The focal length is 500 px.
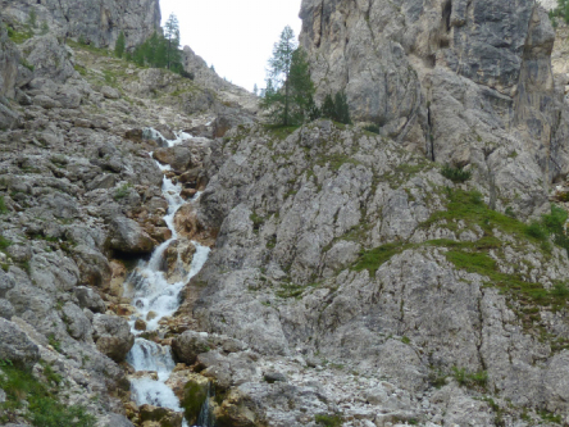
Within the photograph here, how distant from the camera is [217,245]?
4021cm

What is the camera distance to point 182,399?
78.5ft

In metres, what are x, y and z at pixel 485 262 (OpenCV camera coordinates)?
(13.09, 3.13, 31.54)

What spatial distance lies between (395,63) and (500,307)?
1428 inches

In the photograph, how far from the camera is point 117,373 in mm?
23675

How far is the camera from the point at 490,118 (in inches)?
2095

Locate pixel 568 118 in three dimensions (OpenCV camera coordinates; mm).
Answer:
(34959, -11700, 58237)

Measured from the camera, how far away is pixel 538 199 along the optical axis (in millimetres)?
45581

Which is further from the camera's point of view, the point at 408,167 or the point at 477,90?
the point at 477,90

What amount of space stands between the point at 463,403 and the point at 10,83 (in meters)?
55.1

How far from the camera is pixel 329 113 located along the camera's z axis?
164 ft

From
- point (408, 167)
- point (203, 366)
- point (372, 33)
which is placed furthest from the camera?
point (372, 33)

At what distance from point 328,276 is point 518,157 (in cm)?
2667

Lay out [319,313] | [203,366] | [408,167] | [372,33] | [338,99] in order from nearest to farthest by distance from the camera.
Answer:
[203,366], [319,313], [408,167], [338,99], [372,33]

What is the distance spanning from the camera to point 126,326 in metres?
27.3

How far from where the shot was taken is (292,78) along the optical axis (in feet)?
167

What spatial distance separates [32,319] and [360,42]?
4847 cm

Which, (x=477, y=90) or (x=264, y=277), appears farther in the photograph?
(x=477, y=90)

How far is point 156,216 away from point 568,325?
32.7m

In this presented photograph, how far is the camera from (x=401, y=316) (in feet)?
97.8

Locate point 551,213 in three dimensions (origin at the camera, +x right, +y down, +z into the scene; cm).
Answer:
(2339, -3, 4172)

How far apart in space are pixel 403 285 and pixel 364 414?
32.1ft

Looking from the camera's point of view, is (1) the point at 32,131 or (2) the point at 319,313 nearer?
(2) the point at 319,313
